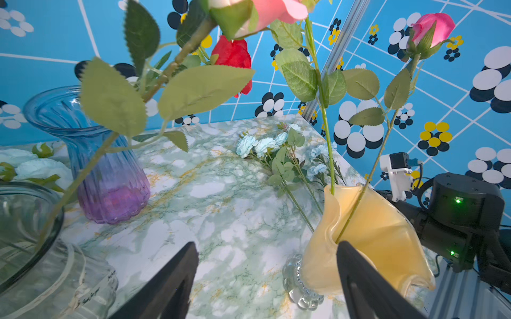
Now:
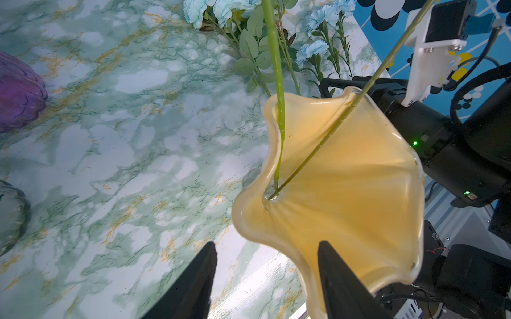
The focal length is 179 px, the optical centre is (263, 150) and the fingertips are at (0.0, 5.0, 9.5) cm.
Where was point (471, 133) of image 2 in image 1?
[433, 213]
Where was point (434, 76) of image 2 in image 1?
[404, 186]
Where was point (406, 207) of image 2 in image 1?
[411, 246]
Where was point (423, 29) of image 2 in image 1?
[388, 163]
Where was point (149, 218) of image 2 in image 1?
[207, 307]
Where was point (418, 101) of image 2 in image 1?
[401, 200]
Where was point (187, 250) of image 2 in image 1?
out of view
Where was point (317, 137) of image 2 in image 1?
[347, 213]
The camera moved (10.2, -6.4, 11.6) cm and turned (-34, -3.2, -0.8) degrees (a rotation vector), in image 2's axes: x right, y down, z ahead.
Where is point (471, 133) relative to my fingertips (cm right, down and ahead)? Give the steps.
Match in image 1: (433, 213)
Lens distortion: small, but non-square pixels can throw off triangulation
Estimated depth ≈ 15.9 cm
Right of the camera ≈ 18.5 cm
Down from the camera ≈ -1.3 cm
Offset = (right, down, depth) - fingertips = (18.5, -1.3, 15.9) - (0.0, 5.0, 9.5) = (18.5, -6.3, 6.4) cm
If I closed now, would that point be between the fingertips? no
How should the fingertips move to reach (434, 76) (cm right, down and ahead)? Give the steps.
Match in image 1: (404, 186)
Lens distortion: small
Corrected for the turn = (404, 186) rotated by (34, 3.2, 0.8) degrees = (430, 77)
Disparity in x = 430 - 434 = -4 px, too small to triangulate
Estimated depth ≈ 19.1 cm
Right of the camera ≈ 18.2 cm
Down from the camera ≈ -7.4 cm
Offset = (right, down, depth) - fingertips = (18.2, -7.4, 19.1) - (0.0, 5.0, 9.5) = (18.2, -12.4, 9.6) cm
If I closed now, would that point be between the fingertips? no
